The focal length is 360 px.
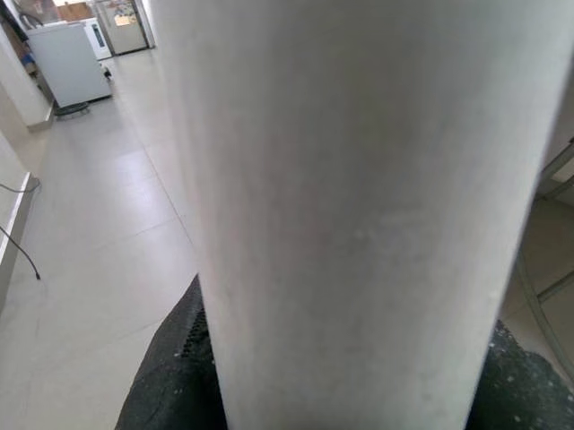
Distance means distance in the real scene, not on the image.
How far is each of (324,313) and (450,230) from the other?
0.020 m

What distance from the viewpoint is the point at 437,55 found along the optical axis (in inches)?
1.53

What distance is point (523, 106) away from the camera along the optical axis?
0.042 meters

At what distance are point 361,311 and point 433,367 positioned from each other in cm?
1.7

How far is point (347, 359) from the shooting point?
0.176ft

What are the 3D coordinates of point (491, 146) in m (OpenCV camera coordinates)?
(0.024, -0.008, 0.043)

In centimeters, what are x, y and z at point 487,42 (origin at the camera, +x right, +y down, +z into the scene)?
(2.2, -1.8, 3.9)

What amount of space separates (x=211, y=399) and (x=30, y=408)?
3.840ft

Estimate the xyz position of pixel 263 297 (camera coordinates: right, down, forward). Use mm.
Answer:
(-3, 13, 53)

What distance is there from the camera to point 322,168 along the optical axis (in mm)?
43

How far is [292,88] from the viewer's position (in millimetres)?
41

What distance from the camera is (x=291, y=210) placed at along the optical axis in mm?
46

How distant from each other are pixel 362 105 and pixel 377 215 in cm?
1.3

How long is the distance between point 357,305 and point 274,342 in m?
0.014

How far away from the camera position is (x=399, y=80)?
0.130 ft

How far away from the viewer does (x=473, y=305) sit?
5.2 centimetres

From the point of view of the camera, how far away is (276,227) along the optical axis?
0.156 ft
